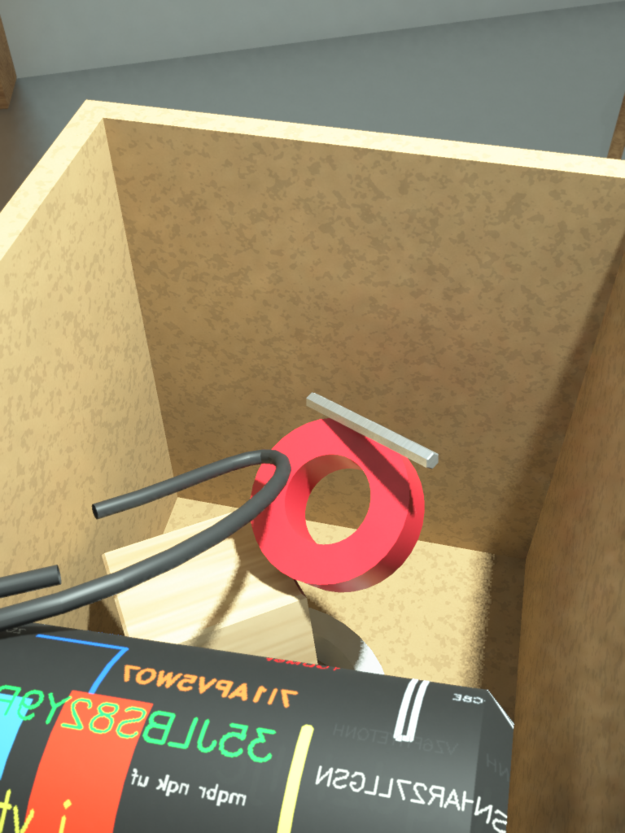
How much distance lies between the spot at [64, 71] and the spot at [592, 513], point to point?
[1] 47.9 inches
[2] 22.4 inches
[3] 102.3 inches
3
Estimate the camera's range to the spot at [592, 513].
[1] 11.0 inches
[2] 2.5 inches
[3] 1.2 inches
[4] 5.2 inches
1
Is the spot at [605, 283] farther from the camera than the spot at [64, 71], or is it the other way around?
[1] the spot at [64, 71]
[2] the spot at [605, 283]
1
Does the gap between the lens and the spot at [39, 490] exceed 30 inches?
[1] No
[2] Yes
1
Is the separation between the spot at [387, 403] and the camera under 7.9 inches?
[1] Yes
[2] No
2
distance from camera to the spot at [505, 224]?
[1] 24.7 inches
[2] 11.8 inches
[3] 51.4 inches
2
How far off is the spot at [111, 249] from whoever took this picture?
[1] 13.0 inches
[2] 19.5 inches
1
